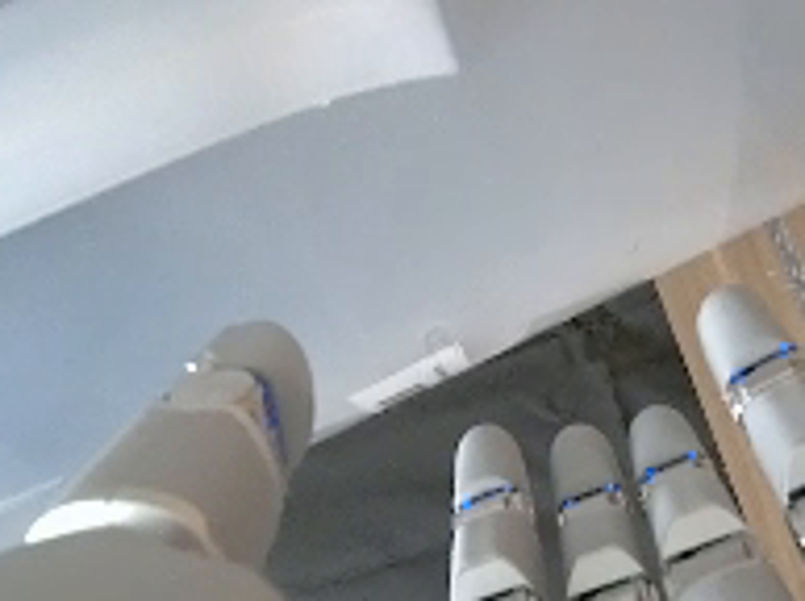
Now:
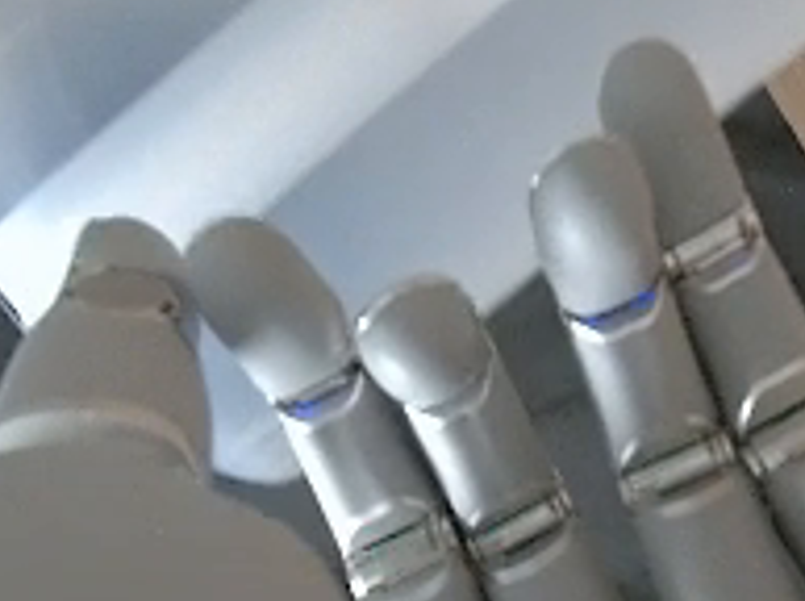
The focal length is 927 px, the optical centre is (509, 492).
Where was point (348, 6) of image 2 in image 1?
[135, 46]
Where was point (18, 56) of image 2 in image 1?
out of view
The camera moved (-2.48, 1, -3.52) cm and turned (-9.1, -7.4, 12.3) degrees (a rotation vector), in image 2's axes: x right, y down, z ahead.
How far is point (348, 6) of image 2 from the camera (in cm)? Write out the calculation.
In image 1: (135, 46)
Lens distortion: small, but non-square pixels can throw off triangulation
Estimated depth ≈ 18.1 cm
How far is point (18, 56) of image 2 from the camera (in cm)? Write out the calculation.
In image 1: out of view, so can't triangulate
Estimated depth ≈ 22.8 cm
